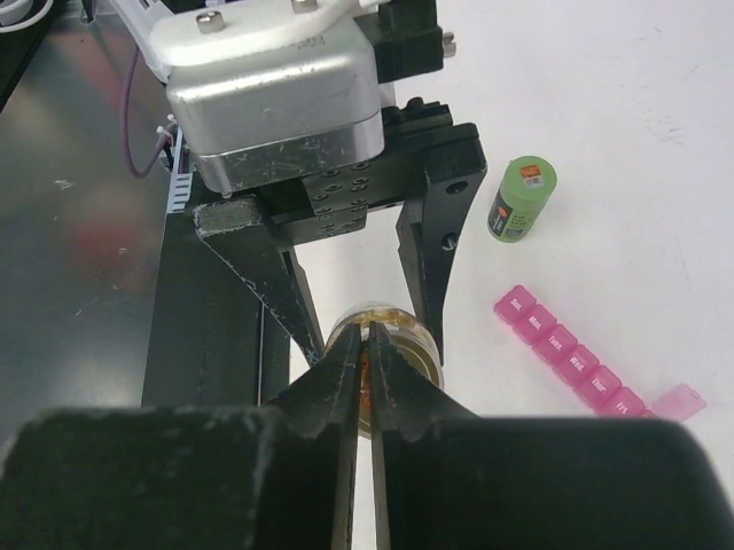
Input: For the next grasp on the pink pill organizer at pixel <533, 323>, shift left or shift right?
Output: Right.
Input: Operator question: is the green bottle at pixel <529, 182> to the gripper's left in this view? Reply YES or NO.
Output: NO.
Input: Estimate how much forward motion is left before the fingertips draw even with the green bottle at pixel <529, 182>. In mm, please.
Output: Approximately 261 millimeters.
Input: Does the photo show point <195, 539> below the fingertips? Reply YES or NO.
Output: YES.
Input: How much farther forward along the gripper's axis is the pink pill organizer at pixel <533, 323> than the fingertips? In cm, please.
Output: Approximately 18.0 centimeters.
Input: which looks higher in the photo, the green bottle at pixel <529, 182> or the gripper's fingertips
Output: The green bottle at pixel <529, 182>.
